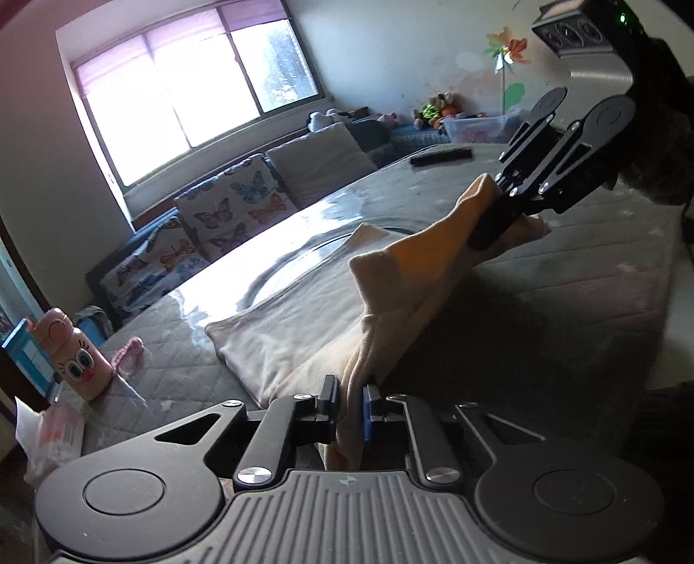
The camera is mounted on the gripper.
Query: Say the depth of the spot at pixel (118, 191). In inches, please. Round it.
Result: About 72 inches.
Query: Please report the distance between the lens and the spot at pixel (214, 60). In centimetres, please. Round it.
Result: About 205 centimetres.
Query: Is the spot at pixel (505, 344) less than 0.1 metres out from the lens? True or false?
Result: False.
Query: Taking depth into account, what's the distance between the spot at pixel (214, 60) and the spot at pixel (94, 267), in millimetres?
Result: About 2054 millimetres.
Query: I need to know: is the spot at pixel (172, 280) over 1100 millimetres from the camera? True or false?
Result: True.
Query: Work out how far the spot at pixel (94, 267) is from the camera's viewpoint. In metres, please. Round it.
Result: About 1.48 metres.
